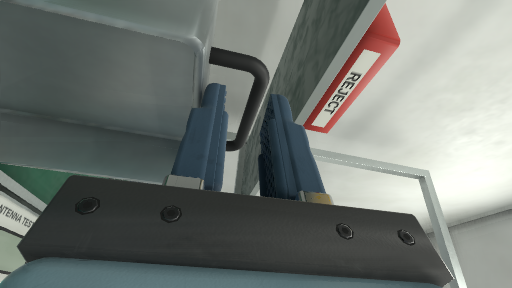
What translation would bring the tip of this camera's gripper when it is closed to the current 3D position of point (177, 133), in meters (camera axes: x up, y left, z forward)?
(-0.009, 0.072, 0.108)

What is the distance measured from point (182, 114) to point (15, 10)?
12.3 cm

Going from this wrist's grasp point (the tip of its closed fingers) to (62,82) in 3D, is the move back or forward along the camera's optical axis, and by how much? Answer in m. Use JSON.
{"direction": "forward", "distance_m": 0.055}

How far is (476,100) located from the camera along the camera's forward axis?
78.4 centimetres

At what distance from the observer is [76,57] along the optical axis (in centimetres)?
18.5

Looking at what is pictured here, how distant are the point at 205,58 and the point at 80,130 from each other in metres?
0.194

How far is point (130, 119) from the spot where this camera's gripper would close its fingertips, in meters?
0.144

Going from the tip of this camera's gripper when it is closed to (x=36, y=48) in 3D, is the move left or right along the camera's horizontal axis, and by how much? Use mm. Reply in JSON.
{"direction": "left", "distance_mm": 145}

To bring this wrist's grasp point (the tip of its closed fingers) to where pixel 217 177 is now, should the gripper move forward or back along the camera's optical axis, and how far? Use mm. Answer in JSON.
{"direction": "back", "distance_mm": 66}

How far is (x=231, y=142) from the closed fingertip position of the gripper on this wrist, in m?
0.089

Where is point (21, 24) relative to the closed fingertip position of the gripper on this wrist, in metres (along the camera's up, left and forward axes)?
(0.056, 0.142, 0.012)

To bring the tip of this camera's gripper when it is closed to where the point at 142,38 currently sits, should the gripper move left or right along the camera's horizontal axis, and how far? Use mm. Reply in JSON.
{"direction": "left", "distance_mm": 67}

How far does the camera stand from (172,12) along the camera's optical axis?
11.3 centimetres

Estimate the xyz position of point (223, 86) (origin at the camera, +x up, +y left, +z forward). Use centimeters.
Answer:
(3.1, 1.7, 13.9)

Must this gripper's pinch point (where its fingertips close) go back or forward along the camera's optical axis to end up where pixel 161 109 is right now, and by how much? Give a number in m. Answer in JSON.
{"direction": "forward", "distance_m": 0.078}

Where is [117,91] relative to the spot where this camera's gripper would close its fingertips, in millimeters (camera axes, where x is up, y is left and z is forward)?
(23, 106, 61)

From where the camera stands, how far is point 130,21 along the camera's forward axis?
10.5 cm

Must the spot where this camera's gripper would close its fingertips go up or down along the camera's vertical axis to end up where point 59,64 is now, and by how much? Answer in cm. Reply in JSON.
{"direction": "up", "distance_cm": 3.9}

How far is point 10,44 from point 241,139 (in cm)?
17.4

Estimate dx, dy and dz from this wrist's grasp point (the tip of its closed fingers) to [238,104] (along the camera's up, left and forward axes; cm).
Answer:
(11.3, 5.2, 72.1)
